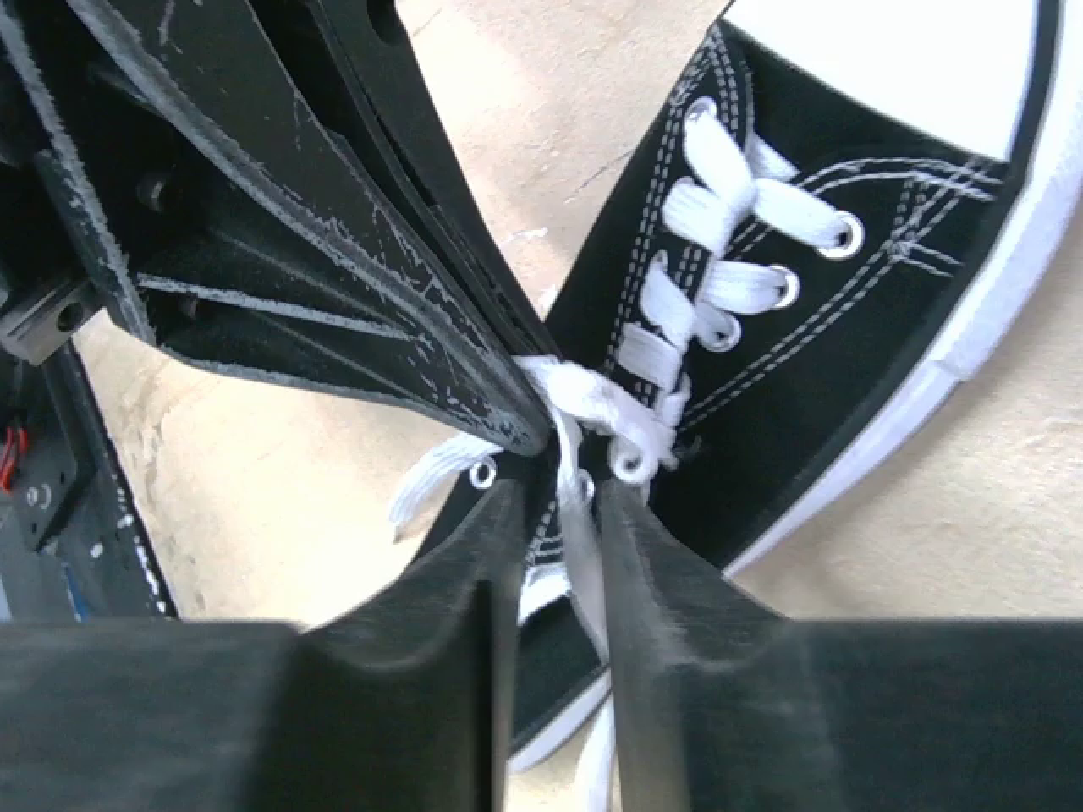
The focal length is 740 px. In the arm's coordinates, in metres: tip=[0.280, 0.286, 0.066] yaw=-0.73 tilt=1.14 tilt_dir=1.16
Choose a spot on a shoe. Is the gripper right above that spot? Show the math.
Shoe: at (816, 254)
Going straight down, the gripper lands at: (560, 493)
Offset right in the image: about 0.047 m
Offset up in the image: about 0.048 m
Image right, in the arm's axes = (cos(yaw), sin(yaw)) = (cos(-0.73), sin(-0.73)) = (0.745, -0.667)
Image up, in the arm's axes = (-sin(yaw), cos(yaw)) = (0.667, 0.745)
Move = offset right * image right + offset up * image up = 0.047 * (0.745, -0.667) + 0.048 * (0.667, 0.745) = (0.067, 0.004) m
Goal = tip + move = (0.280, 0.286) + (0.067, 0.004) = (0.347, 0.290) m
Length of the move = sqrt(0.067^2 + 0.004^2) = 0.067 m
Lined up (within 0.02 m)? 0.067 >= 0.02, so no
